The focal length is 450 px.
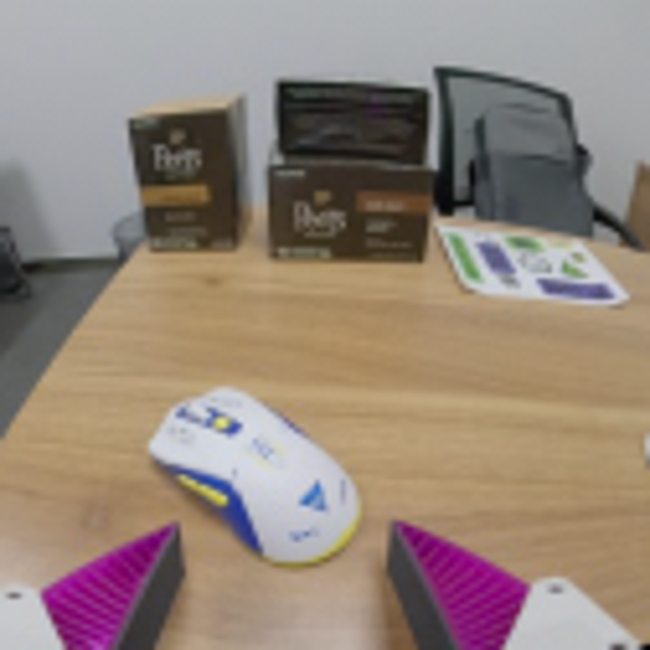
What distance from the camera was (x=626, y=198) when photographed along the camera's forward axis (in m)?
1.504

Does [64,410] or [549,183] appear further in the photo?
[549,183]

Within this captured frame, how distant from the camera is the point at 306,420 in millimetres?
276

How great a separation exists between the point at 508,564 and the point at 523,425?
101 millimetres

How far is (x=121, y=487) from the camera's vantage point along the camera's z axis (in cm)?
22.9

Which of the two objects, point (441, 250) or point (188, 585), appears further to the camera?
point (441, 250)

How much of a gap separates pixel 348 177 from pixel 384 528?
0.293 metres

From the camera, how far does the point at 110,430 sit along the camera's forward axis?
0.263 metres

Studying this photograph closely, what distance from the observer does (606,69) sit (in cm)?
121.9

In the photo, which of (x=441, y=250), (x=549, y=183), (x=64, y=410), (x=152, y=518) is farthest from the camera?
(x=549, y=183)

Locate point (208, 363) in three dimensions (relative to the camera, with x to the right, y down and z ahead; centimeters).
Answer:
(-8.3, 2.7, 31.6)

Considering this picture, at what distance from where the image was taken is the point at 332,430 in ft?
0.883

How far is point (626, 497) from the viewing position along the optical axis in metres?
0.222

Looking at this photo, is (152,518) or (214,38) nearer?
(152,518)

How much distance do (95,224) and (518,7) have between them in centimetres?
197.3

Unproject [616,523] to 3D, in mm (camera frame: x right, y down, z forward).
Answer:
(181, 113, 208)

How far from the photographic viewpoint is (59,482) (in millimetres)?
227

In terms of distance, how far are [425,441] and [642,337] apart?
10.68 inches

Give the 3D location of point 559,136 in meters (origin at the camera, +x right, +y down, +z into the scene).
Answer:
(0.650, -0.516, 1.027)

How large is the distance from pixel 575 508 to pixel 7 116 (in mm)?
2288

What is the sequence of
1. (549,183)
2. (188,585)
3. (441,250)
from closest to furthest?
(188,585)
(441,250)
(549,183)

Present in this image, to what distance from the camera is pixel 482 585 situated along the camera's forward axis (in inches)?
4.06

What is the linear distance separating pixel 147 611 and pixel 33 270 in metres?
2.389
